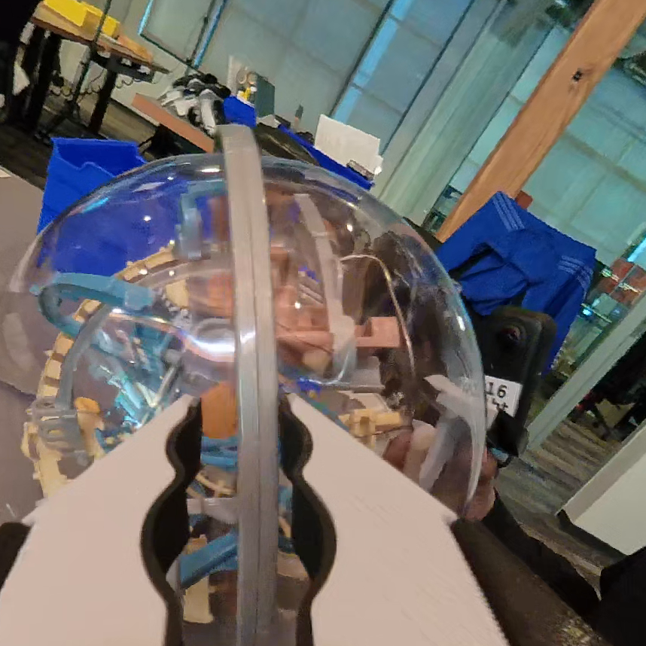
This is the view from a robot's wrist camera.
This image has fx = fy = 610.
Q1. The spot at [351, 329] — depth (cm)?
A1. 17.1

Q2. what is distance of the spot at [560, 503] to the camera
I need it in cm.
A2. 348.8

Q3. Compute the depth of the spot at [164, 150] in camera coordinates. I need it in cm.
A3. 197.4

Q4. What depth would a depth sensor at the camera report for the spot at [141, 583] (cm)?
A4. 7.5

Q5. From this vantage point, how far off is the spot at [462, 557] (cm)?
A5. 8.6

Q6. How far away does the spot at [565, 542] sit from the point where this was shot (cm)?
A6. 297.0

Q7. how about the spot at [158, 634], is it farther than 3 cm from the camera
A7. Yep

